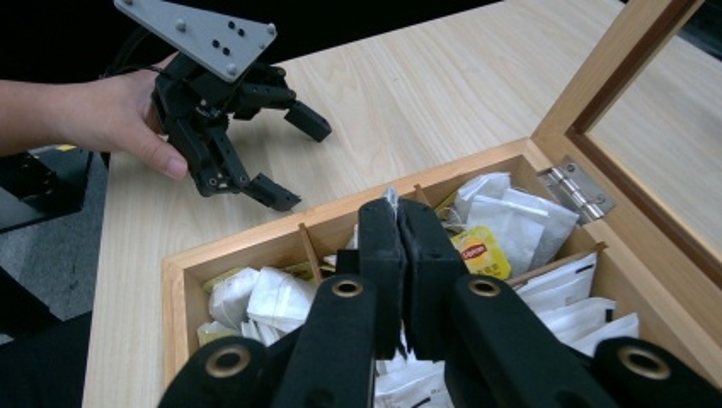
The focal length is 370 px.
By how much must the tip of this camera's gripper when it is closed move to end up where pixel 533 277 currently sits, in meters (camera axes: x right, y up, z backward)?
(0.074, -0.029, -0.065)

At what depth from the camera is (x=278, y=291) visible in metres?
0.200

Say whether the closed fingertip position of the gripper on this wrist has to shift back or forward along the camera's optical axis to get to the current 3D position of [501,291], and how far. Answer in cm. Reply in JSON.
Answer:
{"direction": "back", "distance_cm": 4.2}

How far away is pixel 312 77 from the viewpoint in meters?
0.406

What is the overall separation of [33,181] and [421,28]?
134.6cm

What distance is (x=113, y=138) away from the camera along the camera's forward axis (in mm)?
262

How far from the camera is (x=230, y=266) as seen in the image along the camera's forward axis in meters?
0.211

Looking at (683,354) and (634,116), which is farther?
(634,116)

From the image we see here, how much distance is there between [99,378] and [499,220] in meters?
0.272

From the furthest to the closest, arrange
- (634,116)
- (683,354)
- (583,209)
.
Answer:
(634,116), (583,209), (683,354)

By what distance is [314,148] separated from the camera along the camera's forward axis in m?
0.343

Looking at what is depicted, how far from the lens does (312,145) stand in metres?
0.345

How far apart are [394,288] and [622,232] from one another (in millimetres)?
163

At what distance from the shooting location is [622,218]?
18.4cm

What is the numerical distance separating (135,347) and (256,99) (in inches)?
8.01

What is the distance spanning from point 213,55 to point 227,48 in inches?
0.43

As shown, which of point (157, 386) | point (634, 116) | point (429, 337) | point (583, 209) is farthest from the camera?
point (634, 116)

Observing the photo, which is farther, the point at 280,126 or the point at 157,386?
the point at 280,126

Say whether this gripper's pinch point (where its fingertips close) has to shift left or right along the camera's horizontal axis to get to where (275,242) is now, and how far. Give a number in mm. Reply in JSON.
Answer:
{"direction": "left", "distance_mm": 57}

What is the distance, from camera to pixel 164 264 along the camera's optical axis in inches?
7.91

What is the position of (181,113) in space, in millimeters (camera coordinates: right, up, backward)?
(-123, 62, -253)

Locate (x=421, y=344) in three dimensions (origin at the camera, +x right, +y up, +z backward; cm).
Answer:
(1.3, -3.1, -8.0)

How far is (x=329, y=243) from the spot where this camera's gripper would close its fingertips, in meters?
0.116

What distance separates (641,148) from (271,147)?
0.322 m

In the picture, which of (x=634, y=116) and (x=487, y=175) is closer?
(x=487, y=175)

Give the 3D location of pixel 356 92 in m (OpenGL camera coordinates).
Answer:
(-0.004, 0.115, -0.383)

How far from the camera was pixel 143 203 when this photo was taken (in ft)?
1.069
